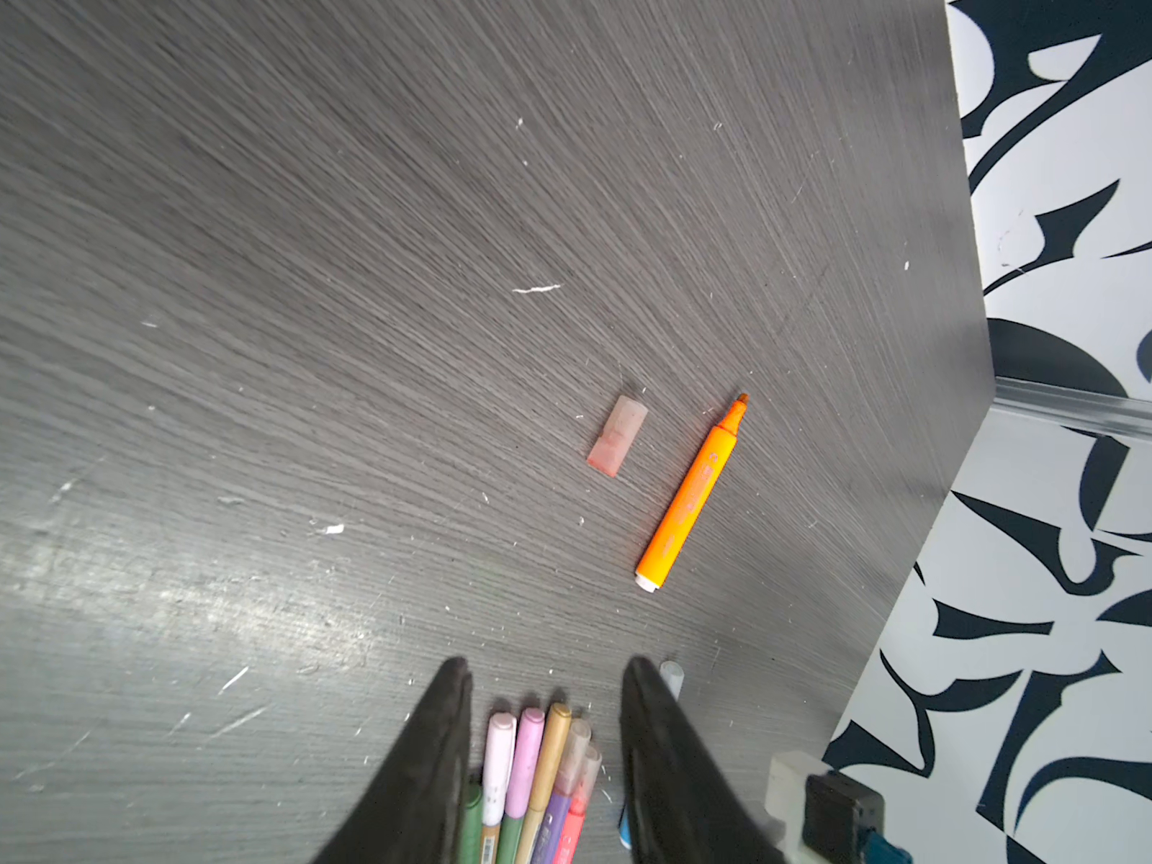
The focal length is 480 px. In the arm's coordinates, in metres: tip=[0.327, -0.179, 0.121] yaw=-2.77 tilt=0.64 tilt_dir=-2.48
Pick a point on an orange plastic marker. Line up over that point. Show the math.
Orange plastic marker: pixel (651, 571)
Where the gripper would land: (365, 485)
Gap right in the picture: about 0.148 m
Gap up in the picture: about -0.085 m
Picture right, in the arm's axes = (cos(yaw), sin(yaw)) = (cos(-2.77), sin(-2.77)) = (-0.932, -0.363)
Picture up, in the arm's axes = (-sin(yaw), cos(yaw)) = (0.363, -0.932)
Move = gap right * picture right + gap up * picture up = 0.148 * (-0.932, -0.363) + (-0.085) * (0.363, -0.932) = (-0.169, 0.025) m
New position = tip + move = (0.327, -0.179) + (-0.169, 0.025) = (0.158, -0.154) m
Length of the move = sqrt((-0.169)^2 + 0.025^2) = 0.171 m
Lined up before moving (within 0.02 m)? 0.171 >= 0.02, so no
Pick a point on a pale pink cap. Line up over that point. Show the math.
Pale pink cap: pixel (532, 718)
Where the gripper would land: (365, 485)
Gap right in the picture: about 0.068 m
Gap up in the picture: about -0.138 m
Picture right, in the arm's axes = (cos(yaw), sin(yaw)) = (cos(-2.77), sin(-2.77)) = (-0.932, -0.363)
Picture up, in the arm's axes = (-sin(yaw), cos(yaw)) = (0.363, -0.932)
Move = gap right * picture right + gap up * picture up = 0.068 * (-0.932, -0.363) + (-0.138) * (0.363, -0.932) = (-0.113, 0.104) m
New position = tip + move = (0.327, -0.179) + (-0.113, 0.104) = (0.214, -0.075) m
Length of the move = sqrt((-0.113)^2 + 0.104^2) = 0.154 m
Lined up before moving (within 0.02 m)? 0.154 >= 0.02, so no
